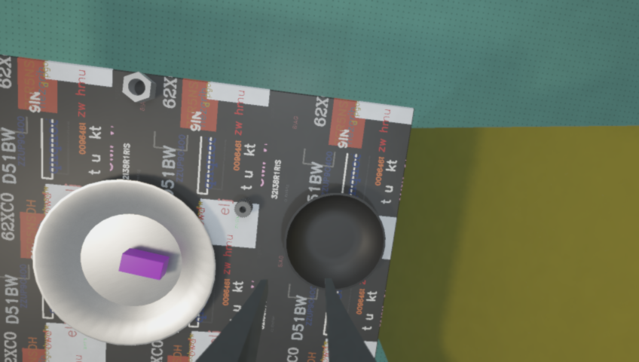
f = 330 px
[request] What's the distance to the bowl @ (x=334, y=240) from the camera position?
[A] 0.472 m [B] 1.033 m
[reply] [A]
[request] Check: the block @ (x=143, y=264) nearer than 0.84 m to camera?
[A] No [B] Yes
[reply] [B]
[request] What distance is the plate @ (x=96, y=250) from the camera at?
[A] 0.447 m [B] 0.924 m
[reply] [A]
